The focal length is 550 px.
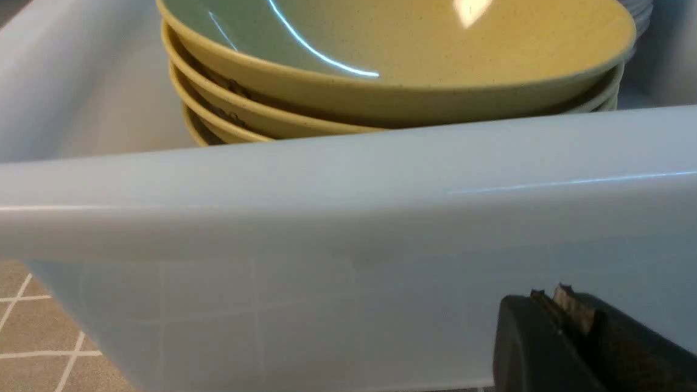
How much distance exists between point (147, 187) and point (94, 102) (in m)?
0.135

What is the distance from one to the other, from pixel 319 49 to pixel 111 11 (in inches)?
4.59

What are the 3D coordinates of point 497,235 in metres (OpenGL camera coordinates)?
(0.033, -0.009, -0.122)

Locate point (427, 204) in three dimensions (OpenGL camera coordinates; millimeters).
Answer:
(17, -2, -118)

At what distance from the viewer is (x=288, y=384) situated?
21.7 centimetres

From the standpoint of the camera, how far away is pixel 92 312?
0.598 ft

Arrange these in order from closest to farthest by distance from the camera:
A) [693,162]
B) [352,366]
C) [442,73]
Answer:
[693,162] → [352,366] → [442,73]

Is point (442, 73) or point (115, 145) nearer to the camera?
point (115, 145)

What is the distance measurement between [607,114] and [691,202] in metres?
0.028

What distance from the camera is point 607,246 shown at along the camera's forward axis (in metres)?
0.160

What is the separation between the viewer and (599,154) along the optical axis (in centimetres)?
12.0

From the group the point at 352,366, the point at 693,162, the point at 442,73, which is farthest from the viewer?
the point at 442,73

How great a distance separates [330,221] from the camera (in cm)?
11.8

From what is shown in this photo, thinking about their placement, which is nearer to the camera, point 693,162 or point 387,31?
point 693,162

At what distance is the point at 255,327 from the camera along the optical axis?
0.614 ft

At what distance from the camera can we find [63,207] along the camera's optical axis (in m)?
0.120

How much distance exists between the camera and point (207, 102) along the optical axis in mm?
210

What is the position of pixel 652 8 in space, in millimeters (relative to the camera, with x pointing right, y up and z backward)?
(213, 131, -391)

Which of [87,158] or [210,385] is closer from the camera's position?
[87,158]

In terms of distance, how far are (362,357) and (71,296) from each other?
0.102m

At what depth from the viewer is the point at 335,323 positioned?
18.6 cm

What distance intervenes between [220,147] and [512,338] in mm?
79

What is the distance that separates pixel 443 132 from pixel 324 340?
3.75 inches
